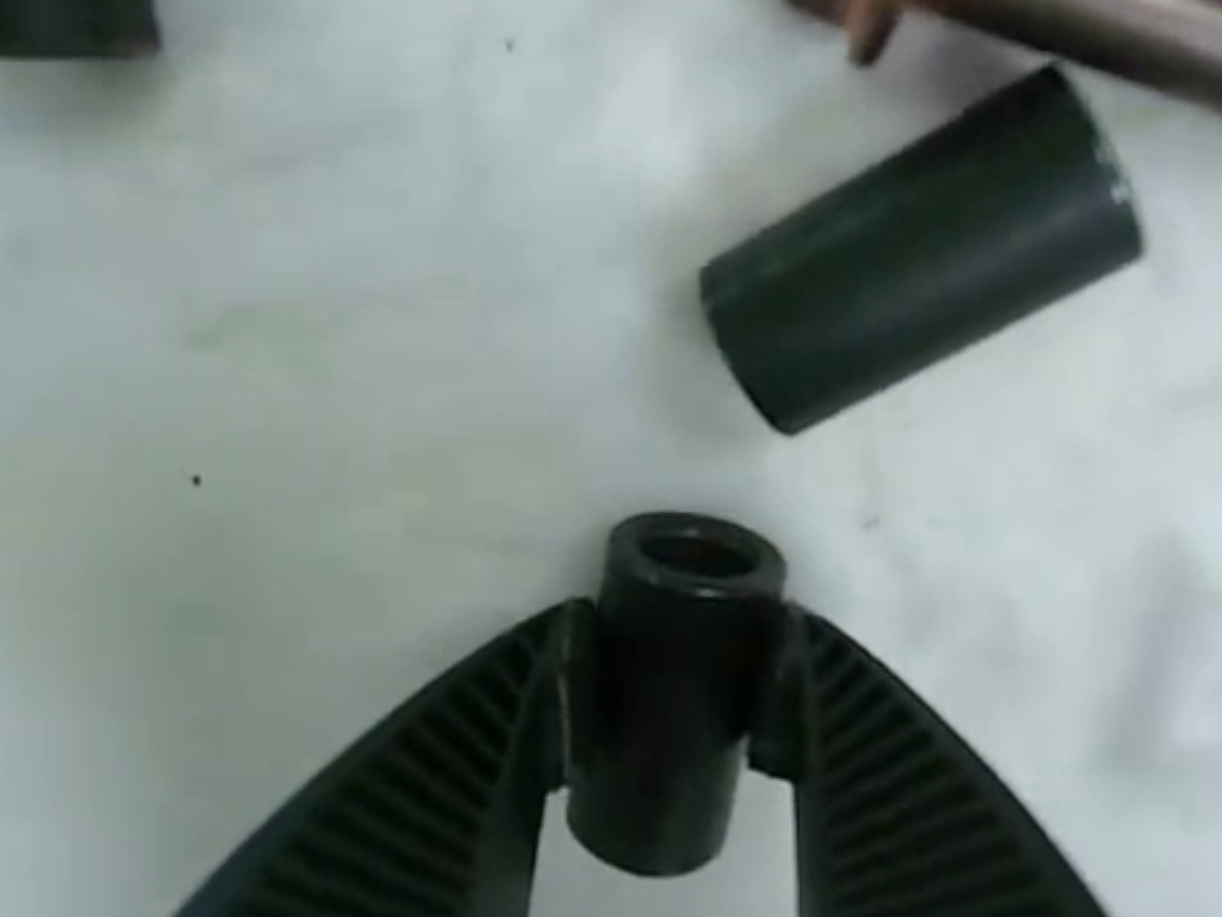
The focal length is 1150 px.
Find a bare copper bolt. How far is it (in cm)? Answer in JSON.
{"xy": [1136, 26], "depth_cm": 10.4}
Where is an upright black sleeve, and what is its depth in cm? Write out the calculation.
Position in the image: (672, 746)
Edge pixels: (604, 861), (719, 521)
Size in pixels = √((719 − 604)² + (861 − 521)²) = 359 px
Actual size ≈ 4.3 cm
Distance = focal length × actual size ÷ size in pixels = 1150 × 4.3 ÷ 359 = 13.8 cm
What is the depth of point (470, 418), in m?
0.136
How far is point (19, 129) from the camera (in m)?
0.131
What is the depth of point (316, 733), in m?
0.152
